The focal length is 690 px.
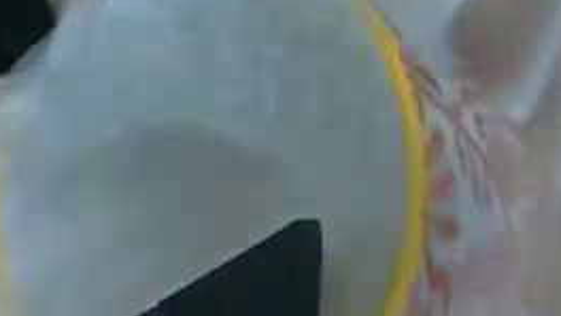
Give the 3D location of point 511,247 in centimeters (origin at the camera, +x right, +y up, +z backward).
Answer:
(6.8, -2.7, -19.7)

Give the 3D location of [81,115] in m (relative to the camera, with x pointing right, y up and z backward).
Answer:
(-0.032, 0.007, -0.122)

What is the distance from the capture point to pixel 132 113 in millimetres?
121

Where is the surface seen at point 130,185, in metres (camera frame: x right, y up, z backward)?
(-0.024, -0.004, -0.124)

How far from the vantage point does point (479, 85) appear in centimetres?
18.8

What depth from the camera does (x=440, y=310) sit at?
20.7cm

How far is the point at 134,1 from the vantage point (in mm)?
117

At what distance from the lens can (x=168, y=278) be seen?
12.6cm

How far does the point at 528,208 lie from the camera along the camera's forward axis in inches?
7.59

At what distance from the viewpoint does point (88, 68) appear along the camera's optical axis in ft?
0.394

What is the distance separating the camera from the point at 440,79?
18.7cm

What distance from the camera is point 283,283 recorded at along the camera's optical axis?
3.46 inches
